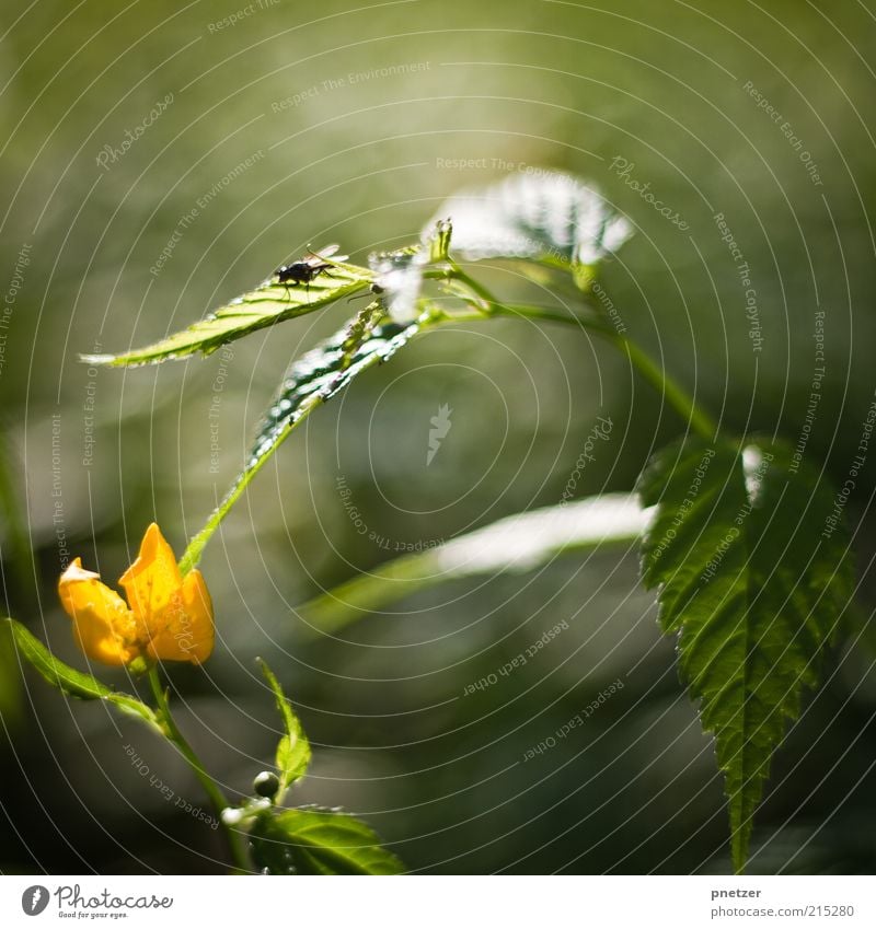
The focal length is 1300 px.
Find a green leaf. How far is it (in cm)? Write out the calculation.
Location: (744, 594)
Endpoints: (737, 450), (744, 867)
Apparent span = √((744 − 737)² + (867 − 450)²) = 417 px
True span ≈ 5.1 cm
Distance = focal length × true span ÷ apparent span = 1300 × 5.1 ÷ 417 = 15.9 cm
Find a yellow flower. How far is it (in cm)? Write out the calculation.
Location: (146, 611)
Endpoints: (61, 602), (211, 615)
Apparent span = √((211 − 61)² + (615 − 602)²) = 151 px
True span ≈ 1.8 cm
Distance = focal length × true span ÷ apparent span = 1300 × 1.8 ÷ 151 = 15.5 cm
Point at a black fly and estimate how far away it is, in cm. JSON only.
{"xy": [308, 268], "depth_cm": 15.8}
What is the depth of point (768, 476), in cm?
16.6
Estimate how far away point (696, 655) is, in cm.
15.6
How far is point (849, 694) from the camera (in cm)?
22.3
